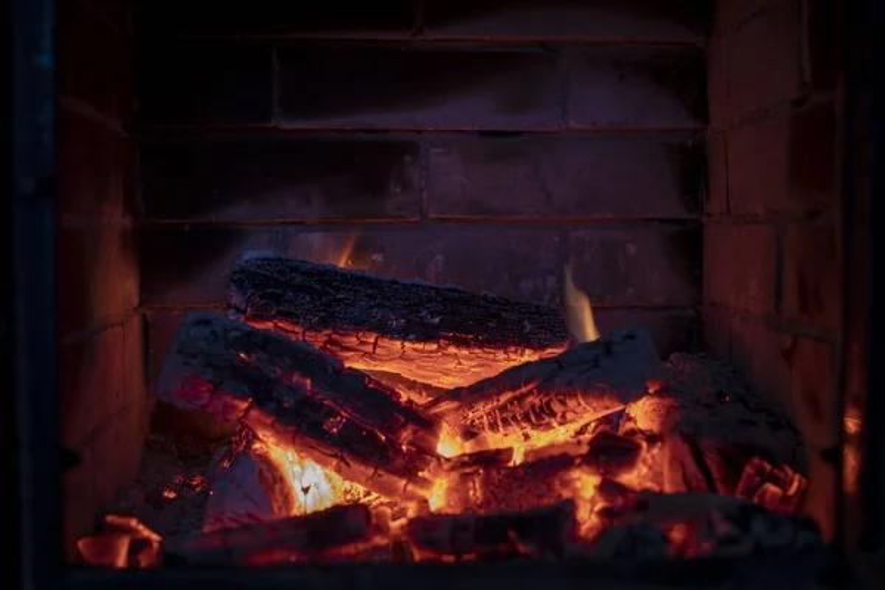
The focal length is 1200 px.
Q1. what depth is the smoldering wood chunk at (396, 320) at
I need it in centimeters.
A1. 87.4

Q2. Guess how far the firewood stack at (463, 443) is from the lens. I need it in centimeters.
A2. 83.6

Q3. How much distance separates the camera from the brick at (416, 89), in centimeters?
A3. 95.3

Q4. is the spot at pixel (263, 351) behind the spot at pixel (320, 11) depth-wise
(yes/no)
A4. no

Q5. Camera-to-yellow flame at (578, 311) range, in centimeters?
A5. 98.0

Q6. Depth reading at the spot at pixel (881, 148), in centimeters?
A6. 69.5

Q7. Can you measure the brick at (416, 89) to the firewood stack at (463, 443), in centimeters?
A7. 29.3

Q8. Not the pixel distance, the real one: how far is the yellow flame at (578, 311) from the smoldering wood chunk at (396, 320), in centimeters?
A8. 18.0

